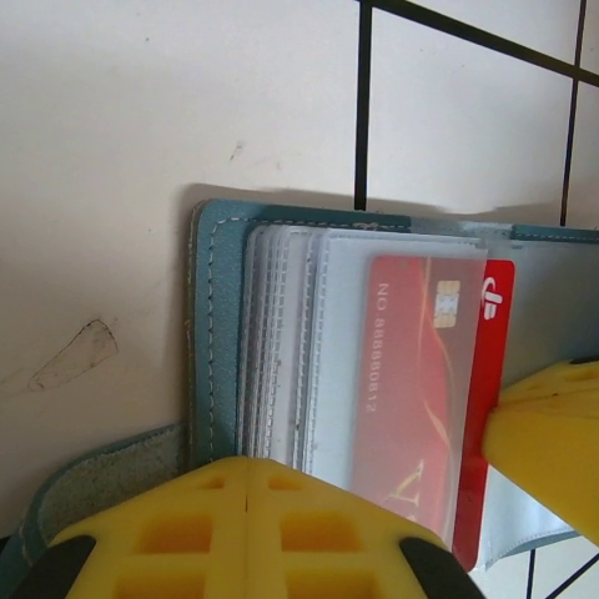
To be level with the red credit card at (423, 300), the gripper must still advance 27 mm.
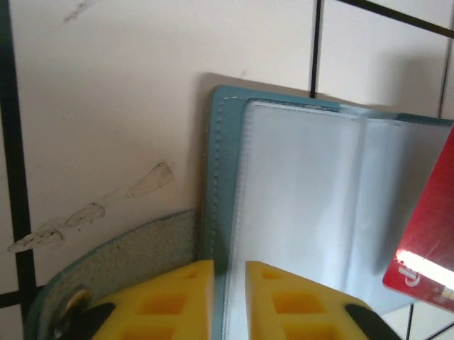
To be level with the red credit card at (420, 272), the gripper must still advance 21 mm.
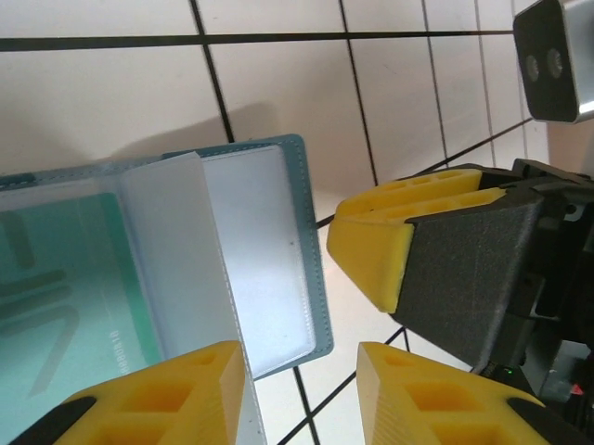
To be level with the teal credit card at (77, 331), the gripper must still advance 22 mm.
